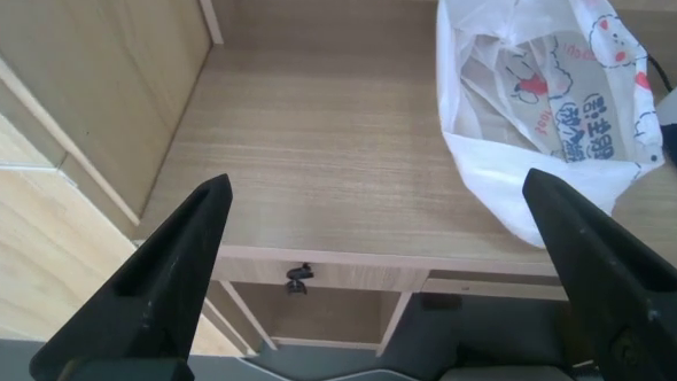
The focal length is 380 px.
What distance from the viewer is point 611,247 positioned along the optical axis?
9.5 centimetres

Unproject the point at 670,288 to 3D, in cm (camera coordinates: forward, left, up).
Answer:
(8.2, -7.2, -2.1)

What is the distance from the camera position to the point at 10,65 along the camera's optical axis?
0.242 meters

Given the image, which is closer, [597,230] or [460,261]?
[597,230]

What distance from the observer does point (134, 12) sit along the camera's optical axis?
37.0 centimetres

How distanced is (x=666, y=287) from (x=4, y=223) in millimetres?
496

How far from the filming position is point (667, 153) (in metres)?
0.453

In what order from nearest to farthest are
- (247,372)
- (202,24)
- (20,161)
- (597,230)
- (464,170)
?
(597,230)
(20,161)
(464,170)
(202,24)
(247,372)

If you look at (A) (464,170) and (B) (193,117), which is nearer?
(A) (464,170)

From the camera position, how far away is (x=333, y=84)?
20.17 inches

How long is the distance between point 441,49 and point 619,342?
1.221 ft

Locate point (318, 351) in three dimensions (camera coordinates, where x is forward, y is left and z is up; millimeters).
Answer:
(964, 53, -413)

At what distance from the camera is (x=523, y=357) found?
967 millimetres

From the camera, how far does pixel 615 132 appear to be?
0.416m

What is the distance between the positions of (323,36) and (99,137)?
1.168 ft

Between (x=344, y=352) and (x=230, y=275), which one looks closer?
(x=230, y=275)

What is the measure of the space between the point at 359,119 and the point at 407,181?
0.107 meters

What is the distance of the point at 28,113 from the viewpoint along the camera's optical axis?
26.5 cm

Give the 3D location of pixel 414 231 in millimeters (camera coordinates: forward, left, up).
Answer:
(386, -76, -42)

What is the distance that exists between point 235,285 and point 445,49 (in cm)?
43.6

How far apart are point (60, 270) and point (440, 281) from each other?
47.2 cm

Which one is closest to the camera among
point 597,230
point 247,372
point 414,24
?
point 597,230

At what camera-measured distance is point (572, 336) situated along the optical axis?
37.29 inches
